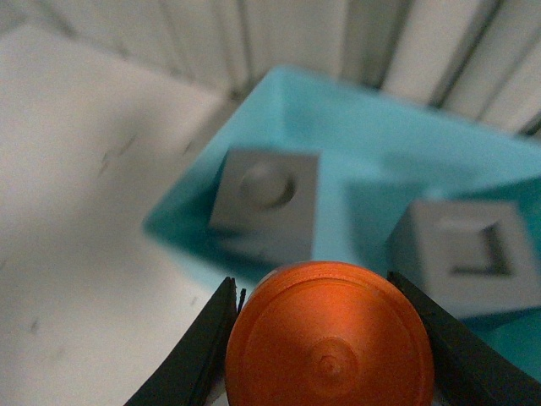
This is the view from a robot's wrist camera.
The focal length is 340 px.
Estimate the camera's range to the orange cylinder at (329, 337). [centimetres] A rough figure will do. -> Roughly 7 centimetres
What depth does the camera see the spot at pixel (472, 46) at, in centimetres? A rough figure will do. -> Roughly 27 centimetres
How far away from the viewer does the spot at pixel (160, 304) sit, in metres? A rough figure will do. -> Roughly 0.34 metres
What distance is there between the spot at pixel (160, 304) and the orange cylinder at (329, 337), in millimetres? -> Roughly 309 millimetres
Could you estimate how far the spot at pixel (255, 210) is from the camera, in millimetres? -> Roughly 305 millimetres
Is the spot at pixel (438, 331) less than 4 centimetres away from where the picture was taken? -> No
